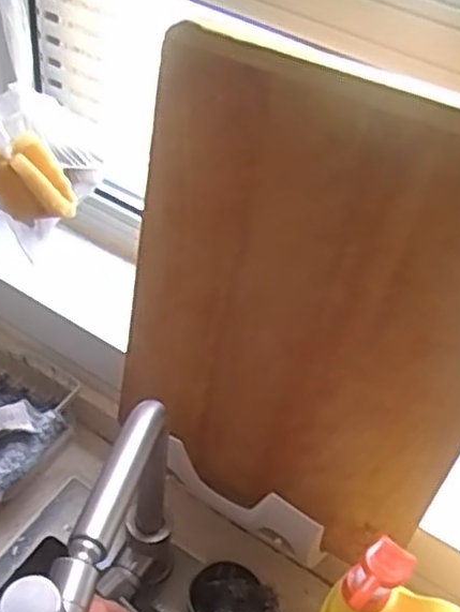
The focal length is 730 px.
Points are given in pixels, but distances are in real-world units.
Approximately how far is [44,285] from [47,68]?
0.255 meters

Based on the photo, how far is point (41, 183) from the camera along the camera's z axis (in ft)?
1.829

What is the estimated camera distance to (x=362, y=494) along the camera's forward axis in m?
0.600

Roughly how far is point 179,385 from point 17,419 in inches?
7.37

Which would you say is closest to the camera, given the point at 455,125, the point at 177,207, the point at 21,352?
the point at 455,125

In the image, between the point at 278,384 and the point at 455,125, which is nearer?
the point at 455,125

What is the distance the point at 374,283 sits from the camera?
1.695ft

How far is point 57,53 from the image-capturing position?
77.0 cm

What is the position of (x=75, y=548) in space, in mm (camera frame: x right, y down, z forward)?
(-83, 131, 379)

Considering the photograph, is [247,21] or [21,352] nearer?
[247,21]

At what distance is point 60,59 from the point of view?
0.777 m

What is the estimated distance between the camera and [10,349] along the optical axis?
2.715 feet

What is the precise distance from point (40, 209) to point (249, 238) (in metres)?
0.184

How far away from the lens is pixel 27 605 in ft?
0.981

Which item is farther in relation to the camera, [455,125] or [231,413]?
[231,413]

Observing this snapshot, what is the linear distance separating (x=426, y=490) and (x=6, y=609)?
366mm

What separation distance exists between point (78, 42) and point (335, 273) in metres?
0.420

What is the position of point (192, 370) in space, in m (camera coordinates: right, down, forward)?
(-0.034, 0.057, 0.635)

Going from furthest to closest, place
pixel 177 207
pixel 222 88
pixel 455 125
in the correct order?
pixel 177 207
pixel 222 88
pixel 455 125

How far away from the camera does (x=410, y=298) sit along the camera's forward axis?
50.8cm

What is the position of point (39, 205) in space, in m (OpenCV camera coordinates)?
(-0.157, -0.081, 0.598)

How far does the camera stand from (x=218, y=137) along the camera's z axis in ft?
1.734

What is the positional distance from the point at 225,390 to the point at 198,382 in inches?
1.08
